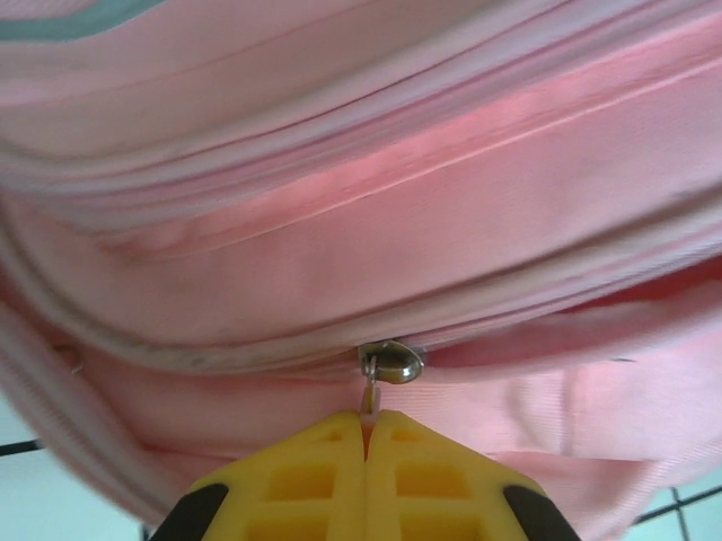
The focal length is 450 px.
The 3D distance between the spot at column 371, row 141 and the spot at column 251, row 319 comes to 4.8 centimeters.
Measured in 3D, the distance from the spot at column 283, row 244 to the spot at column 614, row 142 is 7.3 centimeters.
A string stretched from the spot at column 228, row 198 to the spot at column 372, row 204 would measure 3.2 centimeters.
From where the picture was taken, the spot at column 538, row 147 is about 9.3 centimeters away.
